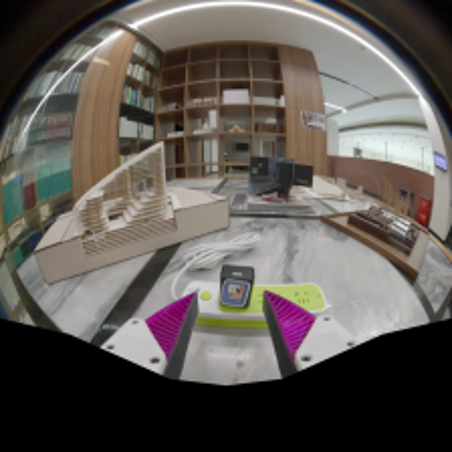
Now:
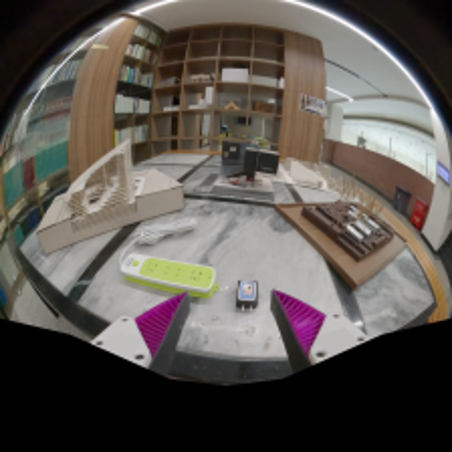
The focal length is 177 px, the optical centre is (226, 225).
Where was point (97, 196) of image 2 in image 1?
[119, 211]
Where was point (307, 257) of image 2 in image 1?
[374, 259]
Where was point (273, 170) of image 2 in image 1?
[308, 182]
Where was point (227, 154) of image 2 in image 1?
[255, 170]
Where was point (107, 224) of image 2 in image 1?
[137, 247]
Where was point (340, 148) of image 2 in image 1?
[339, 162]
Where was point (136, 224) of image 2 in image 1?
[175, 247]
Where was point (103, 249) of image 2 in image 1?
[135, 279]
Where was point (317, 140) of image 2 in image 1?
[322, 156]
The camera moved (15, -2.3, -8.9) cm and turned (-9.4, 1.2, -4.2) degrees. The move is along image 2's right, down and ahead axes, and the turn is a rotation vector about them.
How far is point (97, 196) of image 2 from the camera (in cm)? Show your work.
Match in image 1: (119, 211)
Lens distortion: too large to triangulate
Depth ≈ 46.8 cm
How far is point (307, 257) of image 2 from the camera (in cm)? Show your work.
Match in image 1: (374, 259)
Lens distortion: too large to triangulate
Depth ≈ 42.5 cm
